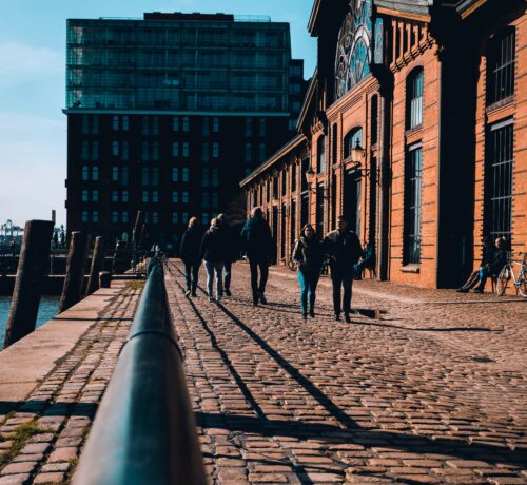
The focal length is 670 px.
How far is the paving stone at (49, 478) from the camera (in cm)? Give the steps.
Endpoints: (33, 479), (64, 477)
True size ≈ 15.5 cm
Size in pixels = √((64 − 33)² + (479 − 477)²) = 31 px
Depth = focal length × true size ÷ size in pixels = 670 × 15.5 ÷ 31 = 335.0 cm
